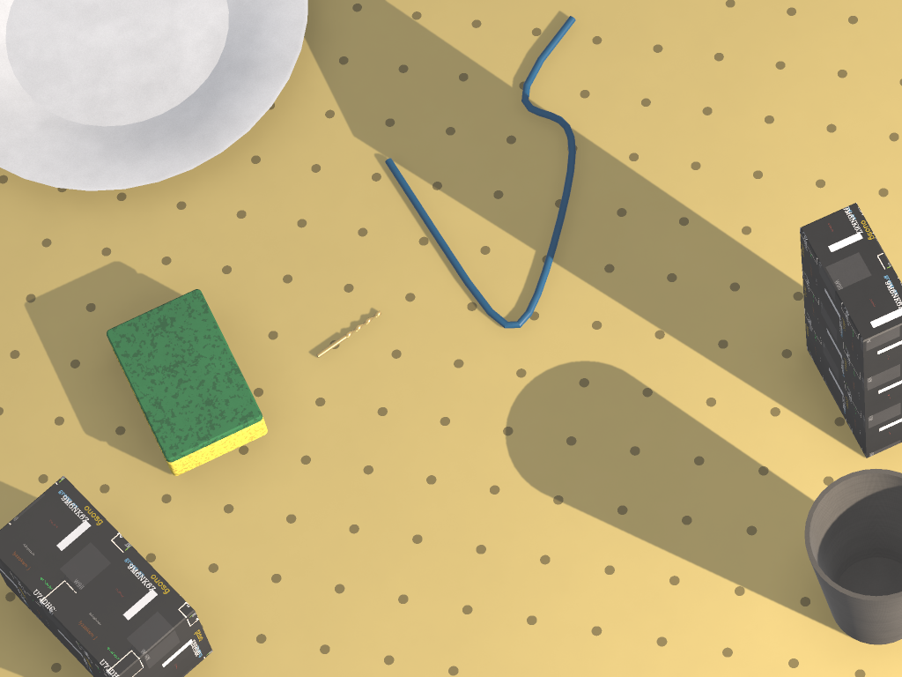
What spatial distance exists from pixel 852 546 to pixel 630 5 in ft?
1.42

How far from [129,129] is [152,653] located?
40.8 cm

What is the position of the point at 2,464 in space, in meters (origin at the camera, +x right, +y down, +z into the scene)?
(-0.293, 0.082, 2.609)

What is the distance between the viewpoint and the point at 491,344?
2.61m

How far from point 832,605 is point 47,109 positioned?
656 mm

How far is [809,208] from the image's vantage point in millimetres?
2627

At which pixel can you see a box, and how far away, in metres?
(854,324), 2.396 metres

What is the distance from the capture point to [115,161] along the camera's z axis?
8.801ft

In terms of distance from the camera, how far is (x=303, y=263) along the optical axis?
2.65 metres

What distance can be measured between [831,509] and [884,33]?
15.45 inches

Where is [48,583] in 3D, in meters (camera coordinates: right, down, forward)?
(-0.250, 0.152, 2.491)

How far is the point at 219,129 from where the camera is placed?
268.3cm

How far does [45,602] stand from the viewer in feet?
8.15

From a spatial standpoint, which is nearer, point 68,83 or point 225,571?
point 225,571

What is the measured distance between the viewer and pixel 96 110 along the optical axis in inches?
106.76

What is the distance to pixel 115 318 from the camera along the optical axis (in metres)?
2.65

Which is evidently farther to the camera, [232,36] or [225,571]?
[232,36]

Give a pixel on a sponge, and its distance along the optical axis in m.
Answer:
[187, 382], 2.589 m
